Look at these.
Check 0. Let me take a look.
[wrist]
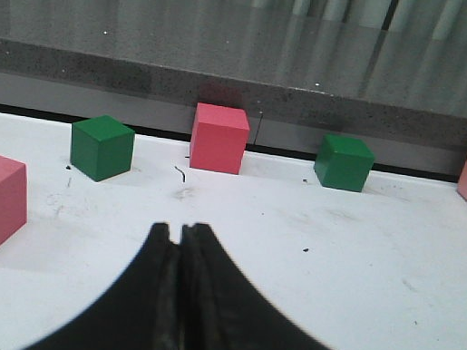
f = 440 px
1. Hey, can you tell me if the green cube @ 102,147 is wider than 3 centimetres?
Yes.
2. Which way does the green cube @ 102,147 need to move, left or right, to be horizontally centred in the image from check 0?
right
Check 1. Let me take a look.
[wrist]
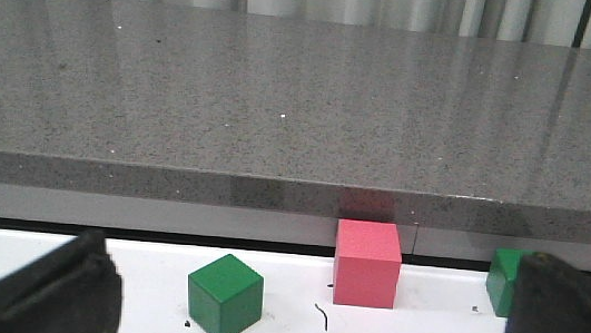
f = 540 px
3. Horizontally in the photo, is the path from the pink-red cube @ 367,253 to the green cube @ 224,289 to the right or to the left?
left
